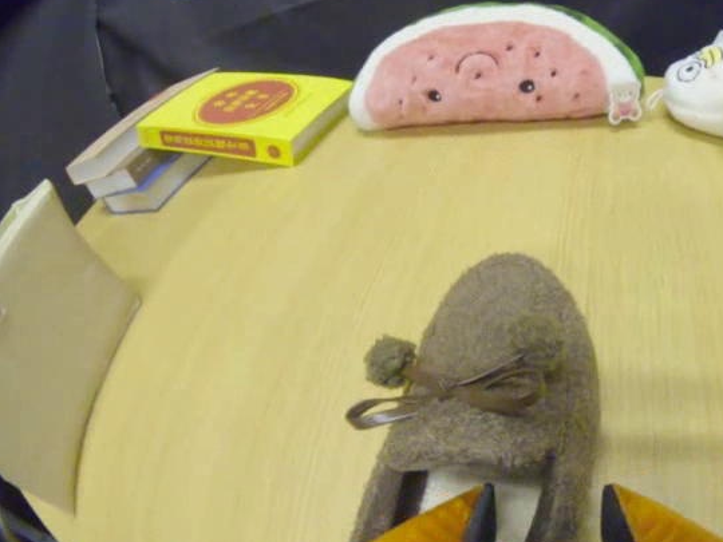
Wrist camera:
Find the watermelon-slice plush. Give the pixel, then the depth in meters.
x=496, y=67, 0.347m
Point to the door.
Door not found.
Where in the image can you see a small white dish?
Not found.
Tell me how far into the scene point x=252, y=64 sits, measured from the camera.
0.764m.
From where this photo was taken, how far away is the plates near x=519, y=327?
No plates in view.
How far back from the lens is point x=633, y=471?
0.151m.
